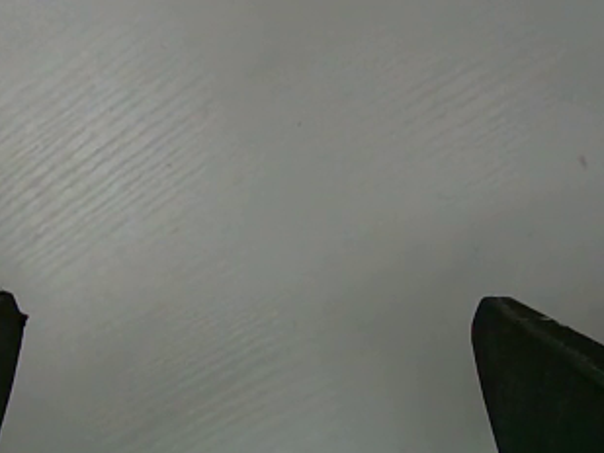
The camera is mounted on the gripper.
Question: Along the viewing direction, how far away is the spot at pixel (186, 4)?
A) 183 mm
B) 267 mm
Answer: B) 267 mm

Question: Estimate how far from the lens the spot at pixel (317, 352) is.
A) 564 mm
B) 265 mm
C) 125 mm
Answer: B) 265 mm

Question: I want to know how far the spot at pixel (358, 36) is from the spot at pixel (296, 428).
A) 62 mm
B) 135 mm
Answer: B) 135 mm

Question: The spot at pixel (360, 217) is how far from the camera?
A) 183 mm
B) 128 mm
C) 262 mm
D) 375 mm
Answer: C) 262 mm

